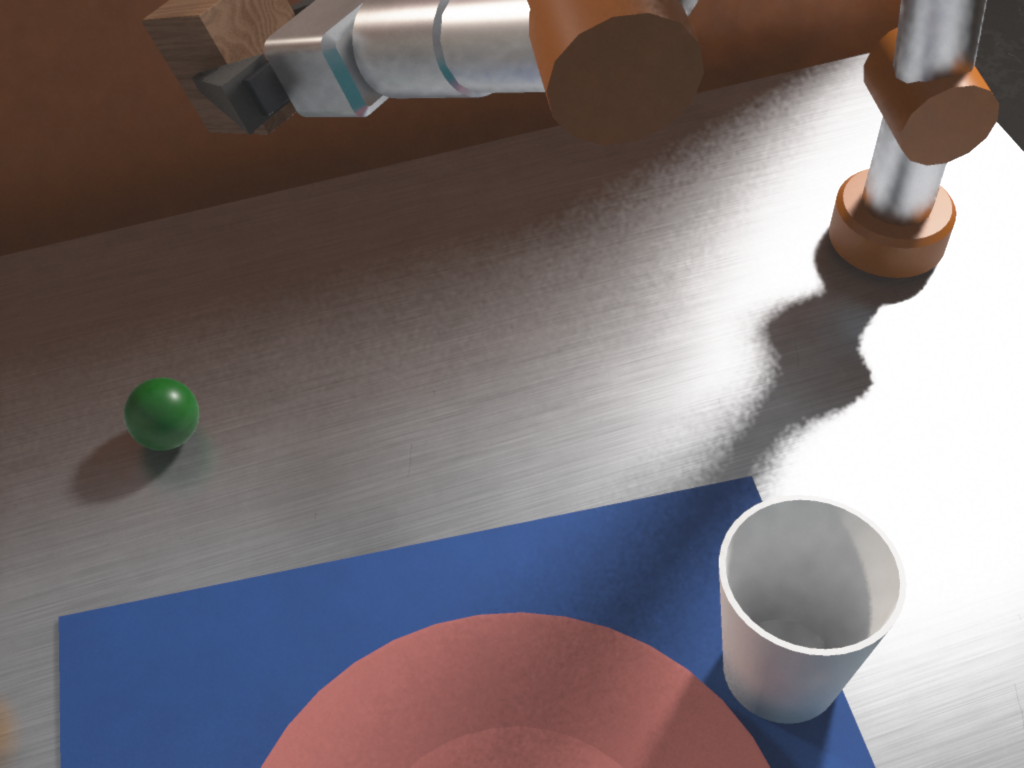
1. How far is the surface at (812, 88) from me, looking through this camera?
981mm, roughly.
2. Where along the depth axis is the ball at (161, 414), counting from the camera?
The camera is 746mm from the ball at (161, 414).
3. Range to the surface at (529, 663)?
It's 667mm away.
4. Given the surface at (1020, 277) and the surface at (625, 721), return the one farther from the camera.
The surface at (1020, 277) is more distant.
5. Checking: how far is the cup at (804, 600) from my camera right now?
Estimated at 676mm.
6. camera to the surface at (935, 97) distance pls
Roughly 743mm.
